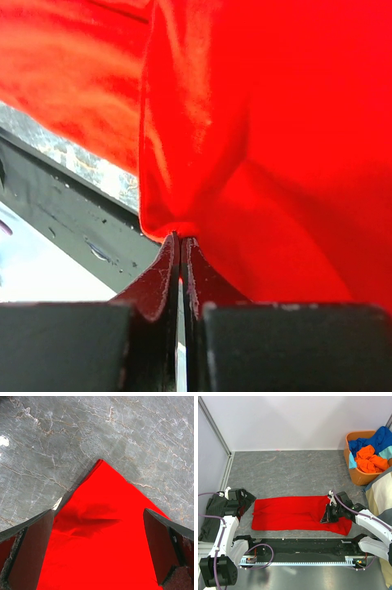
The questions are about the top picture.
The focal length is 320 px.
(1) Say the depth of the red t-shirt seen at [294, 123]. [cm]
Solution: About 15.1 centimetres.
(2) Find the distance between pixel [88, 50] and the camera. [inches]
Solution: Roughly 7.9 inches.
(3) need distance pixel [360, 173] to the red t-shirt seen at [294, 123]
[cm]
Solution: About 3.7 centimetres apart.
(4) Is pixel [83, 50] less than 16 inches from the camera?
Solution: Yes.
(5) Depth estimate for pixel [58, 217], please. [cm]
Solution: Roughly 36.3 centimetres from the viewpoint.
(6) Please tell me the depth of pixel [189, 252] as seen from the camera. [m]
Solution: 0.118 metres or so.
